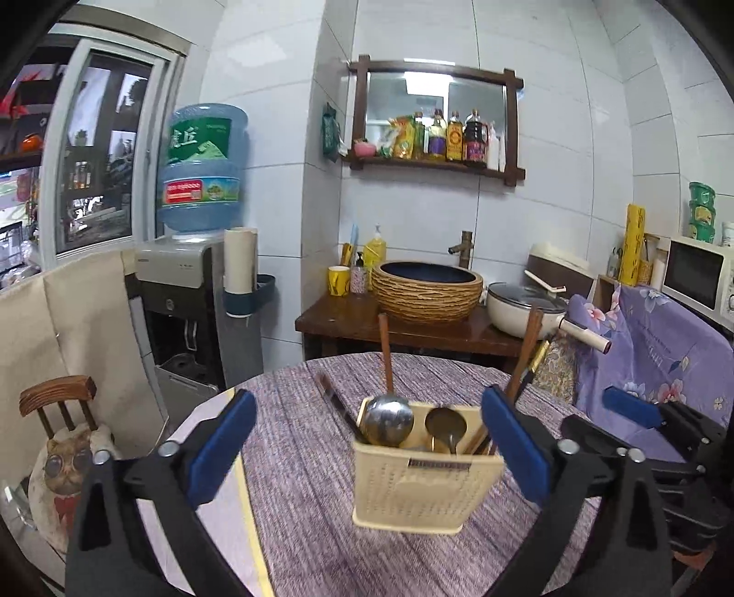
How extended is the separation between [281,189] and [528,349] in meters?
0.80

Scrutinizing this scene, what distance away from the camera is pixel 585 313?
2.222ft

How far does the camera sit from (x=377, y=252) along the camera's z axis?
1130 mm

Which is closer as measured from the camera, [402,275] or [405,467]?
[405,467]

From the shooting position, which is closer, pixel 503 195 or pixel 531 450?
pixel 531 450

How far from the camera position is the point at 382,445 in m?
0.25

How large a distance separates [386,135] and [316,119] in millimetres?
325

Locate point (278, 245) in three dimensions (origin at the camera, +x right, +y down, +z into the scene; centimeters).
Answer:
(-28.4, -20.1, 84.8)

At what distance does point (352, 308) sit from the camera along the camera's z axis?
97.3cm

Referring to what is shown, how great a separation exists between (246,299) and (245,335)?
199mm

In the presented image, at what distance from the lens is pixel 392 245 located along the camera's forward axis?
46.41 inches

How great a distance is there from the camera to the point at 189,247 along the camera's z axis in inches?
23.52

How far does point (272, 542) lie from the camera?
0.712 feet

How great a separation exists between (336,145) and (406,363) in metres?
0.73

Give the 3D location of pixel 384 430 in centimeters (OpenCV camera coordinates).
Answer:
(1.5, 11.3, 24.4)

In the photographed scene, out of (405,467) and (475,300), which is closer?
(405,467)

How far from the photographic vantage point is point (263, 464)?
327mm

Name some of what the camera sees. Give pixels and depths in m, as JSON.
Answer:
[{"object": "purple-clothed table", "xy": [293, 527], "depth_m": 0.241}, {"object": "cream utensil holder", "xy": [412, 477], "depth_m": 0.214}]
